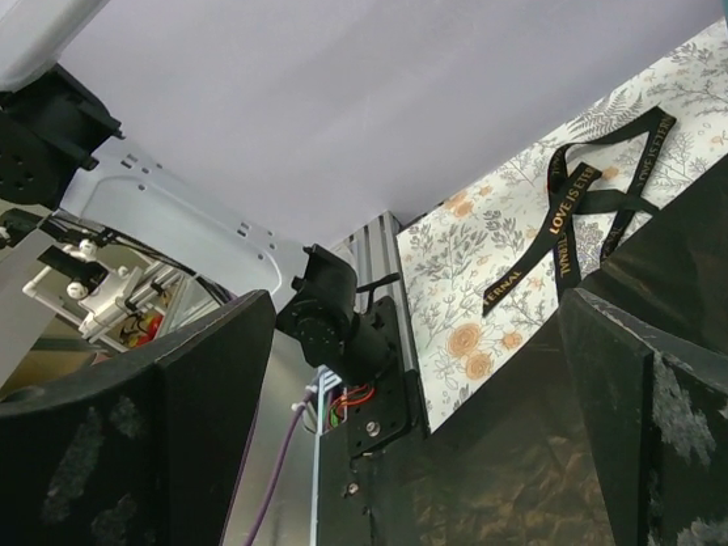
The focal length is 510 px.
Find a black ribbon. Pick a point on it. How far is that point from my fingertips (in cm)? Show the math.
Where the fingertips would meet: pixel (412, 304), depth ≈ 14.9 cm
Black ribbon: pixel (568, 198), depth ≈ 53.2 cm
Ahead = object depth − fingertip depth = 53.2 − 14.9 = 38.3 cm
Right of the fingertips ≈ 15.7 cm
Down from the fingertips ≈ -6.0 cm
Total distance = √(ahead² + right² + down²) = √(38.3² + 15.7² + (-6.0)²) = 41.8 cm
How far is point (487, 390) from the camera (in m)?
0.440
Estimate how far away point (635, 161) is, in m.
0.545
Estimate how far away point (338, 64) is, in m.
0.687
